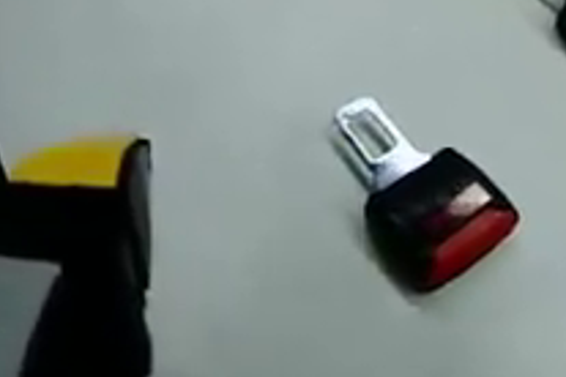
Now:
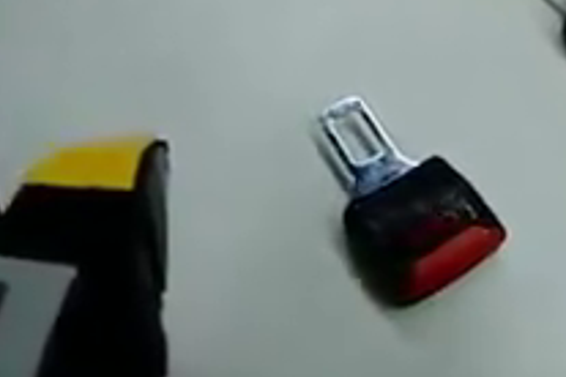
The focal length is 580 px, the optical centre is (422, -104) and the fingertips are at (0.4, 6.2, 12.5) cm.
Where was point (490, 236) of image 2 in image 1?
[505, 219]
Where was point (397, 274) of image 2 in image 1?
[419, 261]
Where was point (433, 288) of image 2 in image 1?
[453, 273]
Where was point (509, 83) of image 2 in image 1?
[506, 76]
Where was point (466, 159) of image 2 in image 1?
[473, 151]
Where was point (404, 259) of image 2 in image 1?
[425, 246]
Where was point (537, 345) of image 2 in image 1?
[554, 323]
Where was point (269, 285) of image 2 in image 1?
[289, 279]
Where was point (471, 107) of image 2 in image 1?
[472, 102]
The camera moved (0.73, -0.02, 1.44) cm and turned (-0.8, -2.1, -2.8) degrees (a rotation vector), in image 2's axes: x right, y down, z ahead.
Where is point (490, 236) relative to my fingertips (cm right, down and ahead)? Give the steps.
In image 1: (505, 219)
Lens distortion: too large to triangulate
Depth ≈ 18.7 cm
Right of the camera ≈ 2.5 cm
Down from the camera ≈ 12.6 cm
From the fingertips = (right, down, depth) - fingertips = (2.5, 12.6, 18.7) - (0.4, 6.2, 12.5) = (2.1, 6.4, 6.2) cm
If I closed now, would that point be between the fingertips? no
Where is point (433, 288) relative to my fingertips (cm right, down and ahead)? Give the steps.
In image 1: (453, 273)
Lens distortion: too large to triangulate
Depth ≈ 17.7 cm
Right of the camera ≈ 0.4 cm
Down from the camera ≈ 14.3 cm
From the fingertips = (right, down, depth) - fingertips = (0.4, 14.3, 17.7) - (0.4, 6.2, 12.5) = (0.0, 8.1, 5.2) cm
If I closed now, would that point be between the fingertips? no
